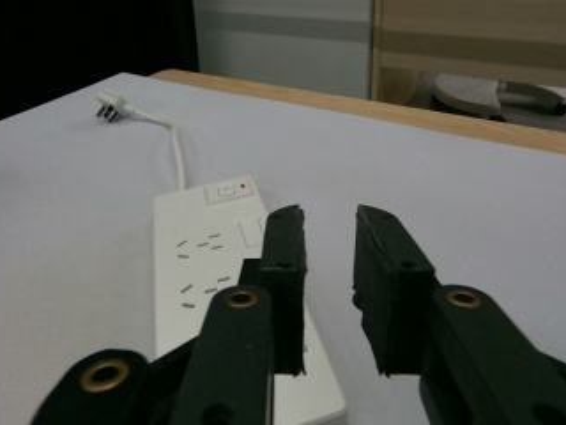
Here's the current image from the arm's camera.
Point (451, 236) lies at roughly 28 centimetres from the camera.
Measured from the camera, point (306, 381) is 18 centimetres away.
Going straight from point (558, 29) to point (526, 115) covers 64 centimetres.
